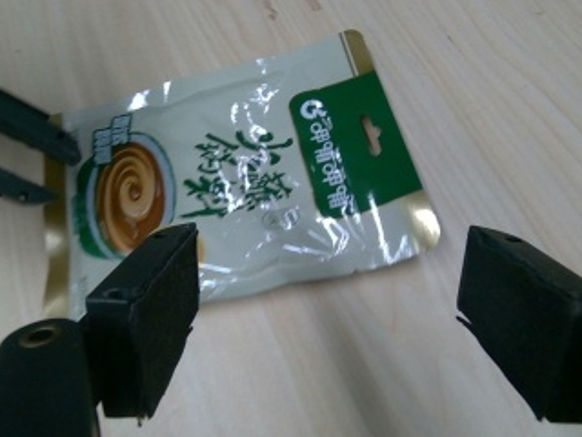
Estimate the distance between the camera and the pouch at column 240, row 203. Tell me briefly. 190 mm, roughly.
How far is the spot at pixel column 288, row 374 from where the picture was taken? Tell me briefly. Close to 175 mm.
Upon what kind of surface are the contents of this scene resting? The surface is a light-coloured one with a wood-grain appearance.
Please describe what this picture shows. The picture shows a glossy white and green packet with gold edges, Chinese lettering and an image of a brown swirl, lying on a pale wood-grain surface, with black gripper parts visible in the foreground.
